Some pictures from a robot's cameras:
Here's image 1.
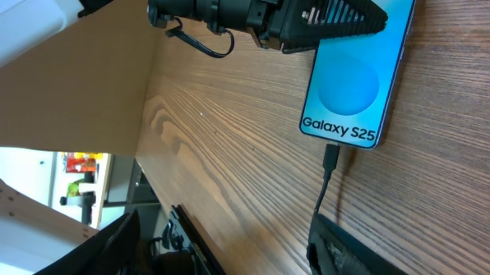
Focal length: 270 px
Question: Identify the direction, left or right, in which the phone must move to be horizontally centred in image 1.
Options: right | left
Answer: left

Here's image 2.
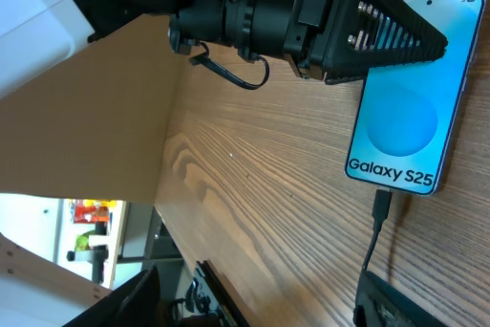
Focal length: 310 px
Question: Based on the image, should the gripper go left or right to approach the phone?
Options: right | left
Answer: right

